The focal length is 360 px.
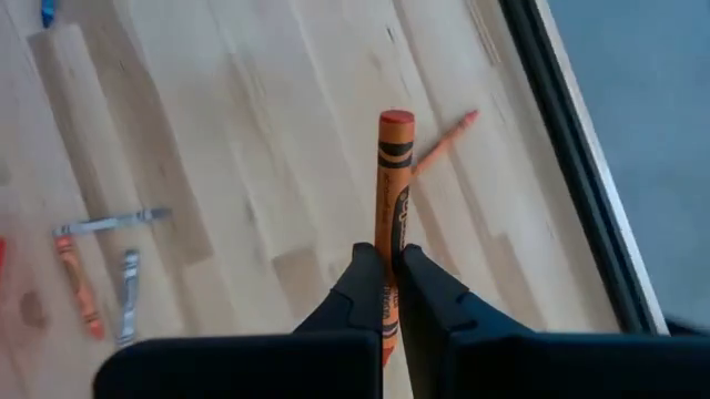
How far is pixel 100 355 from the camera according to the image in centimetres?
29.8

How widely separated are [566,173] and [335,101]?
0.721 ft

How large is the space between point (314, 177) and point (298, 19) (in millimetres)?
143

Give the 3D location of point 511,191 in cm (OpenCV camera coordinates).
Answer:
(13.6, -0.7, 32.6)

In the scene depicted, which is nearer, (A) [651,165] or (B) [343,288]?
(B) [343,288]

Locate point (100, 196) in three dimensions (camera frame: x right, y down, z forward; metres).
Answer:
(-0.223, -0.002, 0.303)

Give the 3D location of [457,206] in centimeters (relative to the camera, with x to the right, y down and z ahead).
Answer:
(8.6, 0.7, 32.3)

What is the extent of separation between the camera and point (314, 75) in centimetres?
31.9

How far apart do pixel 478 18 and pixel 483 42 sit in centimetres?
2.3

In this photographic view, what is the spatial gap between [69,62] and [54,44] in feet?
0.063

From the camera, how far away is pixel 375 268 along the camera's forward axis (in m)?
0.086

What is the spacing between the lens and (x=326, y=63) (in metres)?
0.320

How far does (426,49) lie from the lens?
1.068ft

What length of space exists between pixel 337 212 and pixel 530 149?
18.5 cm

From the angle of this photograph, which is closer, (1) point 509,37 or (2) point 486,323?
(2) point 486,323

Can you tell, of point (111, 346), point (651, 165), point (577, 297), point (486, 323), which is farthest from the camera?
point (651, 165)

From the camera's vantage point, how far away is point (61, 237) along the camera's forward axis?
29.5 cm

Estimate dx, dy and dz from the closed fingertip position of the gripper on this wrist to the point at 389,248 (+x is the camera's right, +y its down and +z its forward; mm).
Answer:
(-3, -5, -11)

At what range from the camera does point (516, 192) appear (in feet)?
1.070

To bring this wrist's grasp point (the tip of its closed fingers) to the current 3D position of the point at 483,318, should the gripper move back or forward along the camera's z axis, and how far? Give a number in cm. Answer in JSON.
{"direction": "back", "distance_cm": 4.6}

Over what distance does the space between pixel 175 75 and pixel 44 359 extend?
26.1 cm

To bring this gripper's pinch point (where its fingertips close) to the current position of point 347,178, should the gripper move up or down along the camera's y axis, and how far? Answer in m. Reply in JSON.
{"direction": "up", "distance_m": 0.036}

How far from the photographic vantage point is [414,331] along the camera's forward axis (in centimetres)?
7.9

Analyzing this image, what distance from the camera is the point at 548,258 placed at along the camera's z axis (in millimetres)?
326

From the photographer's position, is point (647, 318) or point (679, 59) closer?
point (647, 318)

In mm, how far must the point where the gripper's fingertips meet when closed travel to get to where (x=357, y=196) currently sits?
210

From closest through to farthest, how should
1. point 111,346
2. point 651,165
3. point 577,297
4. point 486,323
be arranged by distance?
point 486,323, point 111,346, point 577,297, point 651,165
